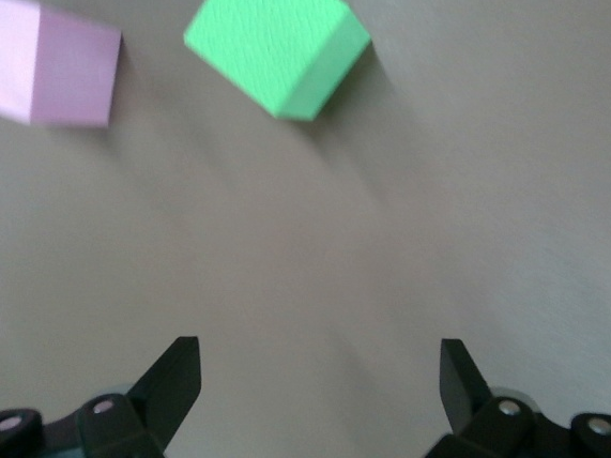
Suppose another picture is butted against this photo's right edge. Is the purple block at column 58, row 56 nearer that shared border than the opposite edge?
No.
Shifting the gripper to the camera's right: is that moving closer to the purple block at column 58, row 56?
No.
